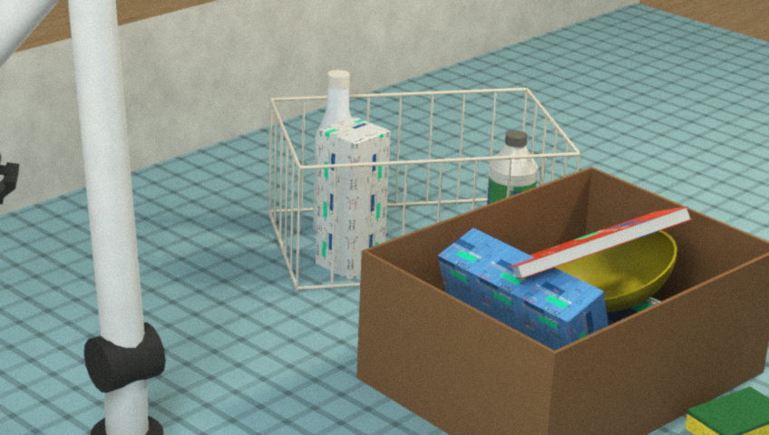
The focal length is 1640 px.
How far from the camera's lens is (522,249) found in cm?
209.0

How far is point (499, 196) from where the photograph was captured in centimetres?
227.0

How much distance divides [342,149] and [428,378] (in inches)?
15.42

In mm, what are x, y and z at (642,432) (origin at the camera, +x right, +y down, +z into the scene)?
(293, 244, 1865)

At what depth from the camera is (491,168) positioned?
2270 millimetres

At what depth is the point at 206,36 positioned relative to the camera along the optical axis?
2.501 metres

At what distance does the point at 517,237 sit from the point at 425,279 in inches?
6.27

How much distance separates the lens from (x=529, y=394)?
1.738 m

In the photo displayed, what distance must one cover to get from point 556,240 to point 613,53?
39.56 inches

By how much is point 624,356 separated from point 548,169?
0.799 meters

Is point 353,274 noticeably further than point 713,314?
Yes

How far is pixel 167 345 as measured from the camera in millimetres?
2012

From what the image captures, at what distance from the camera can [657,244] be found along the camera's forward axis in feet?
6.591

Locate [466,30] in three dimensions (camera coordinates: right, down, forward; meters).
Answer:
(0.148, -0.337, 2.964)

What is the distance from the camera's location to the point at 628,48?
3.084 metres

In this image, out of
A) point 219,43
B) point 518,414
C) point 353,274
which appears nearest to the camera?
point 518,414

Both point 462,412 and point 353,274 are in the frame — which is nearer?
point 462,412
